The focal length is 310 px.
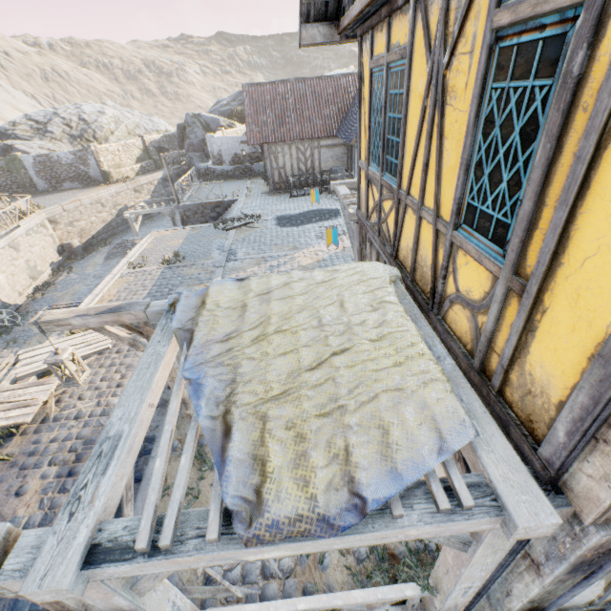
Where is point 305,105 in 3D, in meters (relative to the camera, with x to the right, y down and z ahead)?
(0.03, -12.43, 18.98)

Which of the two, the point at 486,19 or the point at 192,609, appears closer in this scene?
the point at 486,19

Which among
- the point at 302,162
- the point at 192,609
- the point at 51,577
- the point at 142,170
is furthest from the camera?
the point at 142,170

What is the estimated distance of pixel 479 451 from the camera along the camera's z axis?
2.08m

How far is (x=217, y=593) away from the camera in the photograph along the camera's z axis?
3891mm

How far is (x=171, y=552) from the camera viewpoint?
1.81 meters

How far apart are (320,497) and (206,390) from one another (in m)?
1.29

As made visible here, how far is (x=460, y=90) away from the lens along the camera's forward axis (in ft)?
7.84

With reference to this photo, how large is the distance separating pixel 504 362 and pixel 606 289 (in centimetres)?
89

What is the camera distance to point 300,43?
534cm

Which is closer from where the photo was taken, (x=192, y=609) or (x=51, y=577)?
(x=51, y=577)

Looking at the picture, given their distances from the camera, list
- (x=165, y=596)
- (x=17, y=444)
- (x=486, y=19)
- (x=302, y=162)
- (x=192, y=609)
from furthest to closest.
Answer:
(x=302, y=162)
(x=17, y=444)
(x=192, y=609)
(x=165, y=596)
(x=486, y=19)

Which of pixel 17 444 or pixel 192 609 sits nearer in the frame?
pixel 192 609

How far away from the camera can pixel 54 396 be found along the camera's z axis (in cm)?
695

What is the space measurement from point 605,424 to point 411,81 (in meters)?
3.42

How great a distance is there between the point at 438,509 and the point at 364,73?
5.78 meters

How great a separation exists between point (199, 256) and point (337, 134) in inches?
454

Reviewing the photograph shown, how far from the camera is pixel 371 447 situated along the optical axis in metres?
2.09

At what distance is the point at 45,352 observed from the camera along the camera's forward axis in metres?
7.95

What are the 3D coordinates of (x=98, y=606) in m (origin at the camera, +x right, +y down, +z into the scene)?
(-1.48, 2.16, 2.19)

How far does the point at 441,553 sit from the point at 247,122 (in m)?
21.5

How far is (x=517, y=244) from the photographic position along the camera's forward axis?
1927 millimetres

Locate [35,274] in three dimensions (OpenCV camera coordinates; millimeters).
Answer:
(-16980, -1953, 19234)
